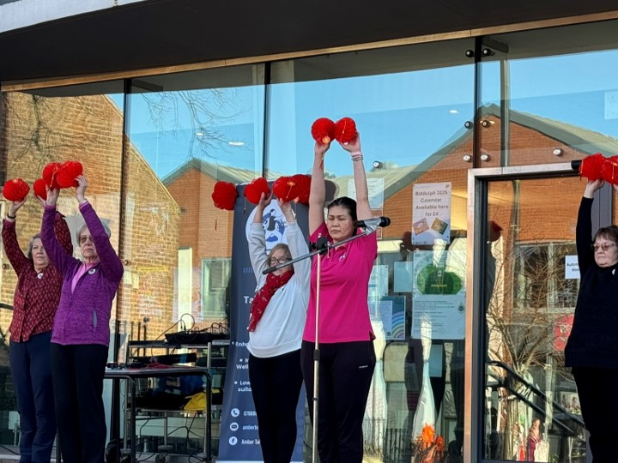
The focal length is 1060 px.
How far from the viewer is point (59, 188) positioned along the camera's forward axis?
7.30 metres

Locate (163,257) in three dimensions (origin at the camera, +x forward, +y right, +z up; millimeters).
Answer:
(9776, -1340, -241)

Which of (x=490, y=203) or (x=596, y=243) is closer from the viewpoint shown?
(x=596, y=243)

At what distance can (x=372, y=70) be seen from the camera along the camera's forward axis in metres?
8.94

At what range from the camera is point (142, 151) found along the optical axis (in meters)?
10.0

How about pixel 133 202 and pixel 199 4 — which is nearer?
pixel 199 4

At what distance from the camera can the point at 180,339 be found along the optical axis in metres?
9.47

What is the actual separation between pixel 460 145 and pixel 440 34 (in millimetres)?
930

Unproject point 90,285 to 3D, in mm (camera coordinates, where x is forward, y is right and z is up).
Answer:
(7042, -1448, -361)

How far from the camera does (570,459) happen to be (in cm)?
791

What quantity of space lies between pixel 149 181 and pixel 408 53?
2.79 meters

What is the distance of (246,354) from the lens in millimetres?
8316

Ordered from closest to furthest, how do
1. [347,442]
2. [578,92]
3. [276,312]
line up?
1. [347,442]
2. [276,312]
3. [578,92]

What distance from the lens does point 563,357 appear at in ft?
26.4

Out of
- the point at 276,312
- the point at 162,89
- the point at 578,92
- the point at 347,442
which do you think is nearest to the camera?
the point at 347,442

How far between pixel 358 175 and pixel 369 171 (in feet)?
9.30

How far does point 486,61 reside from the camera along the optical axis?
8.42 meters

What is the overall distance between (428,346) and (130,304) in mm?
3011

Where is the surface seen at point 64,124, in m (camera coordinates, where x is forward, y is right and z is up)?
(10.51, -2.42, 1.06)

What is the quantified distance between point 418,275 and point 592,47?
2.22m

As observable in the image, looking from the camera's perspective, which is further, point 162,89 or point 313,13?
point 162,89

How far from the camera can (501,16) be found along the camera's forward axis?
811 centimetres

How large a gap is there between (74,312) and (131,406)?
1324mm
